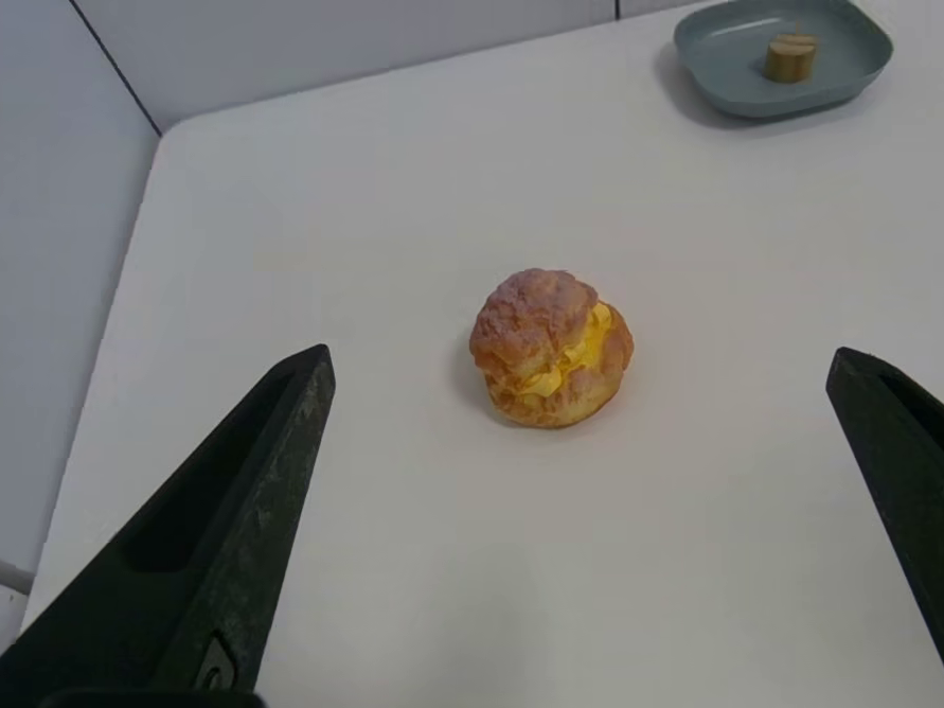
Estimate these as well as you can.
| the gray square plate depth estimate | 51.0 cm. |
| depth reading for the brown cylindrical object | 46.1 cm. |
